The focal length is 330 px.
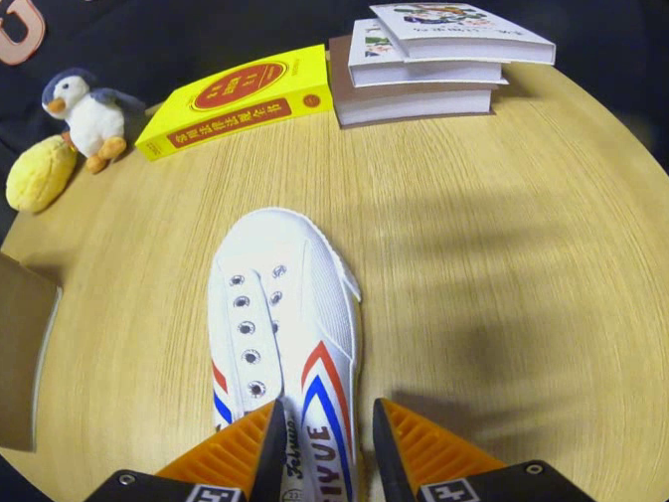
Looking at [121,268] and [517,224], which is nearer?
[517,224]

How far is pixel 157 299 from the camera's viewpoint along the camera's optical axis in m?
0.249

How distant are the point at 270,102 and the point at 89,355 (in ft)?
1.180

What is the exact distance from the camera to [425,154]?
0.877 feet

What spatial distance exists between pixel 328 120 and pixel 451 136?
5.19 inches

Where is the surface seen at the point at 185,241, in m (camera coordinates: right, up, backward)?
(-0.137, 0.012, -0.279)

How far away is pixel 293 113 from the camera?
343 millimetres

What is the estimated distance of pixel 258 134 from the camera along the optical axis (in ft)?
1.131

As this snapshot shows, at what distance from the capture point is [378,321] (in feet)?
0.632

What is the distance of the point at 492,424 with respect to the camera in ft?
0.436

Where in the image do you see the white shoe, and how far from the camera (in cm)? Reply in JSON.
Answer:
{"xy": [284, 340], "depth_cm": 16.1}

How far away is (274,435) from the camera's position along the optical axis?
4.27 inches

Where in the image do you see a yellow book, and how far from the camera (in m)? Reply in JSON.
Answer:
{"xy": [238, 99], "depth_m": 0.336}

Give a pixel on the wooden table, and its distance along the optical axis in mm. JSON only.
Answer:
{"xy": [531, 300], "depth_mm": 173}

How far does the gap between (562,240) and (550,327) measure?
0.252ft

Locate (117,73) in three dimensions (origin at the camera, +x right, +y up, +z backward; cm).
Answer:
(-48.2, 48.1, -50.9)

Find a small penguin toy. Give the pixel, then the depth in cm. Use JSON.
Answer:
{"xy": [88, 116], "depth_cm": 36.2}

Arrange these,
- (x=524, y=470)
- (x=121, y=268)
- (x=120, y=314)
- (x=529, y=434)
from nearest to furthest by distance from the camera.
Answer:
(x=524, y=470)
(x=529, y=434)
(x=120, y=314)
(x=121, y=268)

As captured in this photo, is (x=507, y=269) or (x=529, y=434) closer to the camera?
(x=529, y=434)

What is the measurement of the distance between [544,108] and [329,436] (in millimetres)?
399

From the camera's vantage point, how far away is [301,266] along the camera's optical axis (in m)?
0.174
